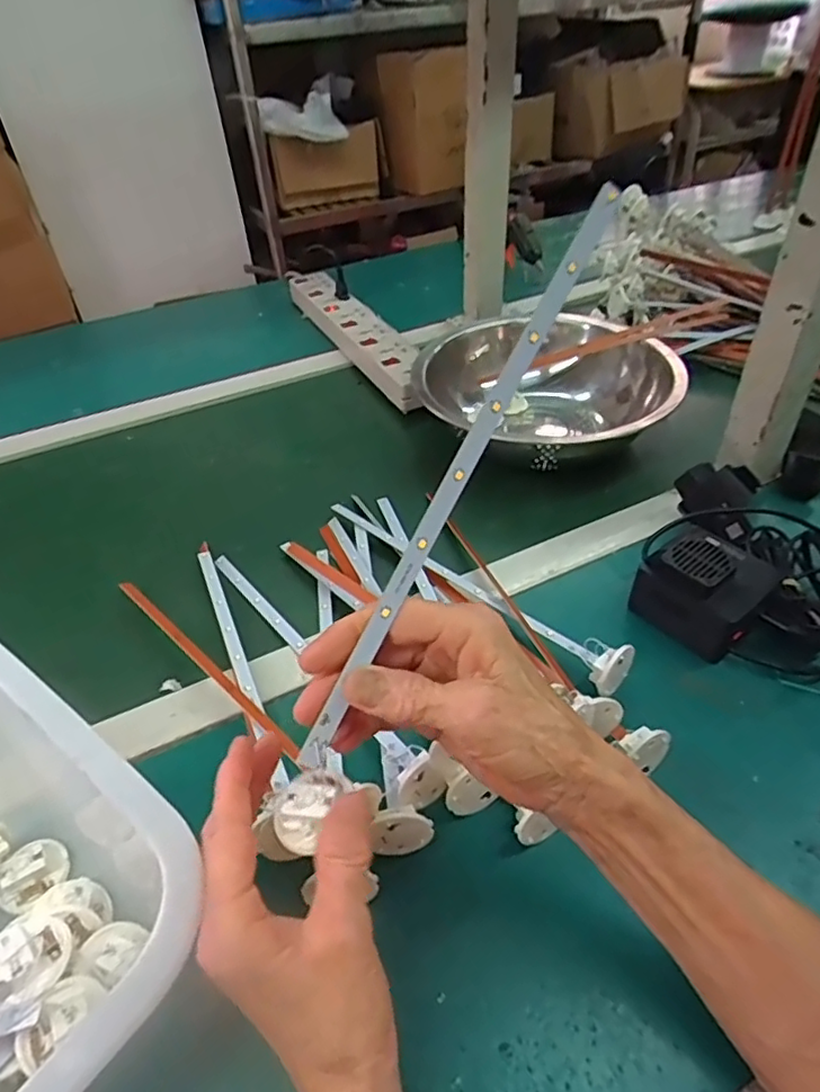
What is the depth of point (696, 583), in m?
0.438
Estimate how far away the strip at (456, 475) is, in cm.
27.5
